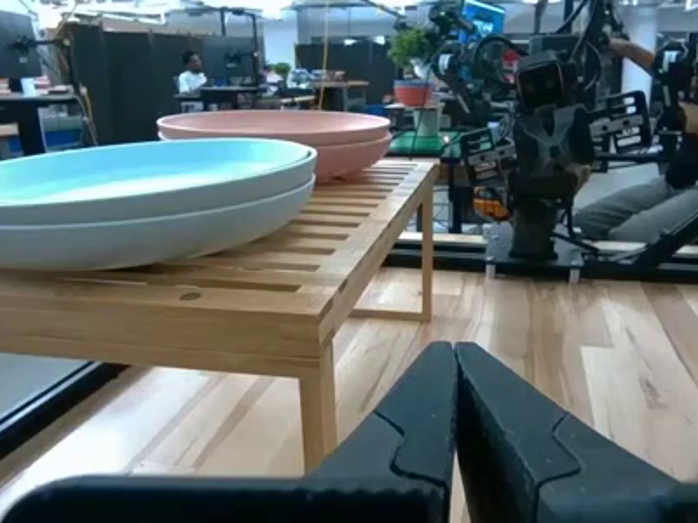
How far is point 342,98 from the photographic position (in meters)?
4.746

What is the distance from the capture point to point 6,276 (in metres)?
0.266

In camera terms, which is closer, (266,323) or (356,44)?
(266,323)

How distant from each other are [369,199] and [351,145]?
0.184ft

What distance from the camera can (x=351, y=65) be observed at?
4.668 metres

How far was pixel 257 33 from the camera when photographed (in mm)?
4726

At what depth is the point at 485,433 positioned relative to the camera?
7.6 centimetres

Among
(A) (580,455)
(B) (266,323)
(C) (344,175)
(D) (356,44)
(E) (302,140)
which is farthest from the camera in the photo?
(D) (356,44)

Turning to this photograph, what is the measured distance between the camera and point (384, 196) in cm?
41.5

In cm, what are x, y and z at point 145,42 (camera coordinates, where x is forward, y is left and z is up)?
(489.2, 167.4, 182.1)

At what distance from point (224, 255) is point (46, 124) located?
4535 mm

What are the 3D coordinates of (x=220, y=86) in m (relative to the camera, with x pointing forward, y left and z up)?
(4.862, 1.056, 1.465)

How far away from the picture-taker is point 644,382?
460mm

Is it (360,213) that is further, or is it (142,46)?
(142,46)

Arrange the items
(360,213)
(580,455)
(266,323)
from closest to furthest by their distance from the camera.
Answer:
(580,455) → (266,323) → (360,213)

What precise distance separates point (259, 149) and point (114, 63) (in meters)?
5.193

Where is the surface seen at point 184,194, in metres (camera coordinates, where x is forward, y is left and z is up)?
(0.236, 0.066, 0.027)

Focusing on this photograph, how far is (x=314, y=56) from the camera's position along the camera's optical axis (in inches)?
185.15

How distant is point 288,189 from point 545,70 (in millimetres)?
384

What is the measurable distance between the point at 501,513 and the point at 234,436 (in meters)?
0.387

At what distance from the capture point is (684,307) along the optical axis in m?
0.599

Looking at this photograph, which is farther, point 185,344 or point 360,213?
point 360,213

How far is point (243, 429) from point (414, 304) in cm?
26.9
